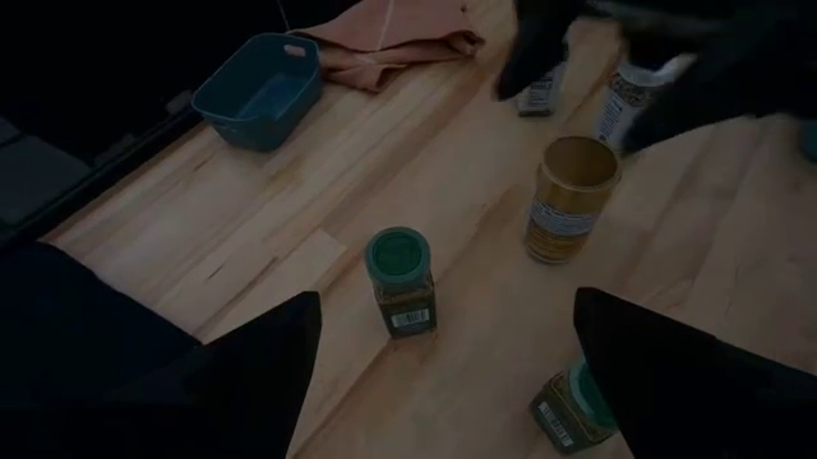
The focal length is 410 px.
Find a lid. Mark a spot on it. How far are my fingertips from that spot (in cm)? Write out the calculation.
Where the fingertips would meet: at (449, 305), depth ≈ 11.0 cm
Lid: at (398, 253), depth ≈ 28.5 cm
Ahead = object depth - fingertip depth = 28.5 - 11.0 = 17.5 cm
Right of the fingertips ≈ -1.8 cm
Down from the fingertips ≈ -0.5 cm
Distance = √(ahead² + right² + down²) = √(17.5² + (-1.8)² + (-0.5)²) = 17.6 cm
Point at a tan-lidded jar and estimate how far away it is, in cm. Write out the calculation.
Location: (580, 166)
Edges: (537, 183), (598, 216)
Apparent size = √((598 - 537)² + (216 - 183)²) = 69 px
True size ≈ 5.1 cm
Depth = focal length · true size / apparent size = 410 · 5.1 / 69 = 30.3 cm
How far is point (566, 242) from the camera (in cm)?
33.9
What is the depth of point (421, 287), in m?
0.289
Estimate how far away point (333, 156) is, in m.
0.484
